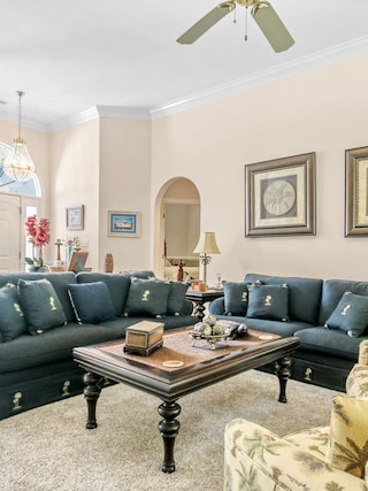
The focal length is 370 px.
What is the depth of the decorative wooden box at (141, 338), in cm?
244.3
